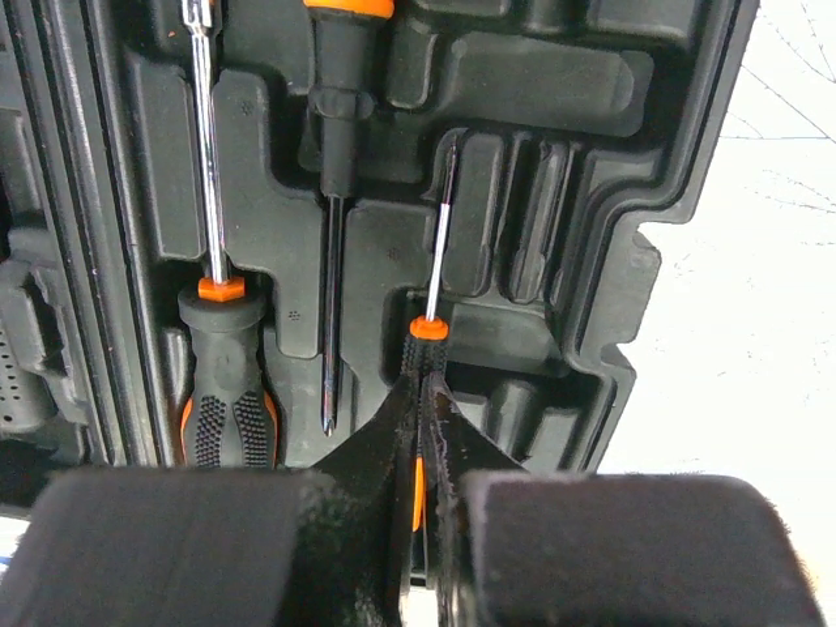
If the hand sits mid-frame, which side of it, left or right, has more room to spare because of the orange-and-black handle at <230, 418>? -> Right
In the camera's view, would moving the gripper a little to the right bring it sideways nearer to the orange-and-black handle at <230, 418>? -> No
